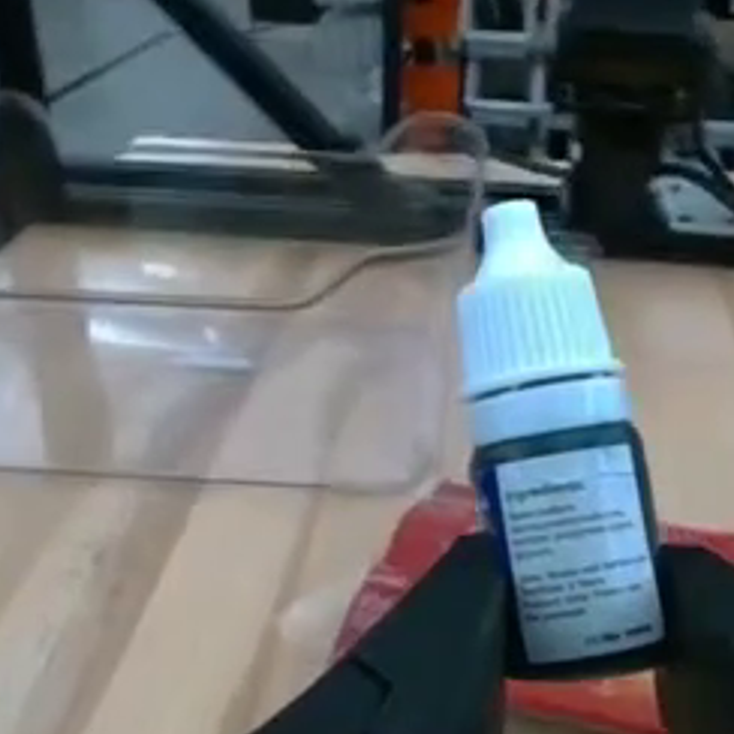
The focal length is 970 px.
1. The small dropper bottle: how wide in cm? Digits only.
1.7
2. I need the length of the small dropper bottle. Measure in cm. Digits only.
5.3
3. Need depth of the small dropper bottle from the camera. Measure in cm. Digits only.
9.9
